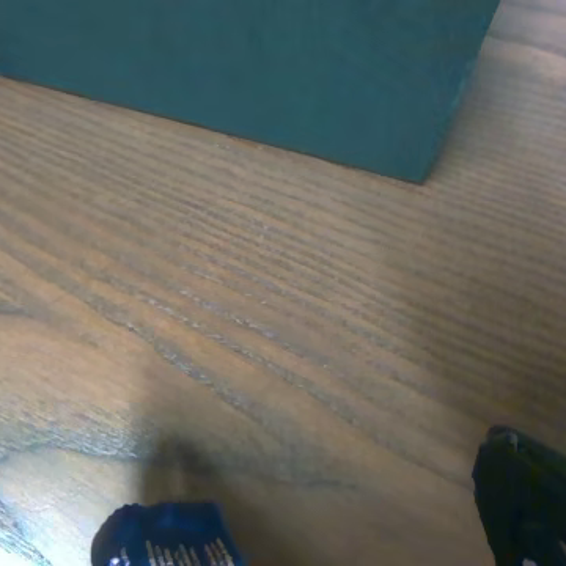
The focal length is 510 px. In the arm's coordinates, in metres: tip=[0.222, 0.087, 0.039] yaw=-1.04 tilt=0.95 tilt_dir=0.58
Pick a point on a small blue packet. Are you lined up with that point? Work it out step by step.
Small blue packet: pixel (169, 533)
Spot straight below the gripper: (237, 500)
Gap right in the picture ≈ -0.016 m
Gap up in the picture ≈ -0.009 m
Picture right, in the arm's axes = (cos(yaw), sin(yaw)) = (cos(-1.04), sin(-1.04)) = (0.506, -0.862)
Picture up, in the arm's axes = (-sin(yaw), cos(yaw)) = (0.862, 0.506)
Move = gap right · picture right + gap up · picture up = -0.016 · (0.506, -0.862) + (-0.009) · (0.862, 0.506) = (-0.016, 0.009) m
Target = tip + move = (0.222, 0.087) + (-0.016, 0.009) = (0.206, 0.096) m
Distance to move = √((-0.016)² + 0.009²) = 0.018 m
Lined up (within 0.02 m)? 0.018 < 0.02, so yes
